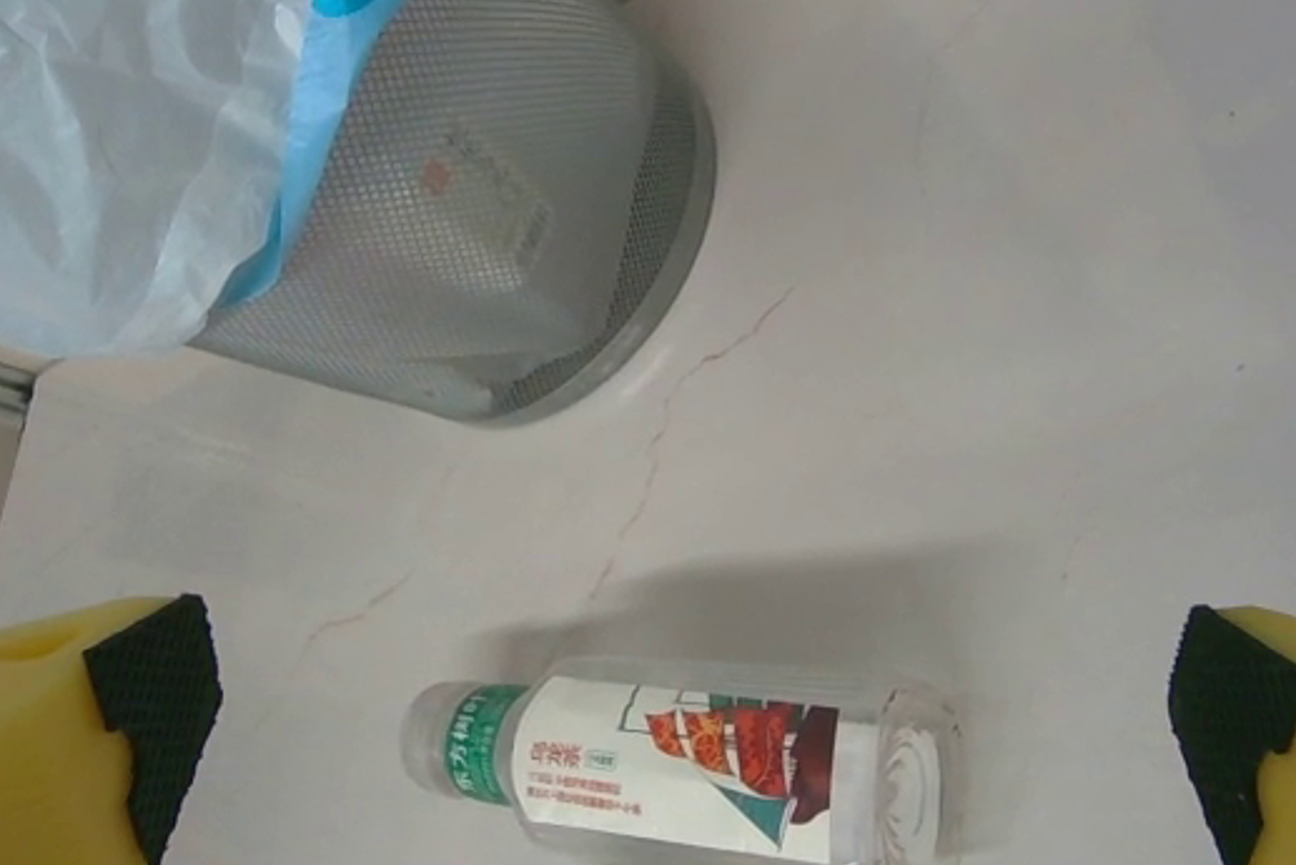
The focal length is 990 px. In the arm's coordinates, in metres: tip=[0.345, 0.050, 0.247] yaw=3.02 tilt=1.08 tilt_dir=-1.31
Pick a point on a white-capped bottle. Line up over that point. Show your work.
White-capped bottle: at (765, 781)
Going straight down, the gripper lands at: (1180, 763)
Offset right in the image: about -0.091 m
Offset up in the image: about -0.005 m
Image right, in the arm's axes = (cos(yaw), sin(yaw)) = (cos(3.02), sin(3.02)) = (-0.993, 0.121)
Image up, in the arm's axes = (-sin(yaw), cos(yaw)) = (-0.121, -0.993)
Move = offset right * image right + offset up * image up = -0.091 * (-0.993, 0.121) + (-0.005) * (-0.121, -0.993) = (0.091, -0.006) m
Goal = tip + move = (0.345, 0.050) + (0.091, -0.006) = (0.436, 0.044) m
Distance to move = sqrt(0.091^2 + (-0.006)^2) = 0.091 m
Lined up before the move (within 0.02 m)? 0.091 >= 0.02, so no
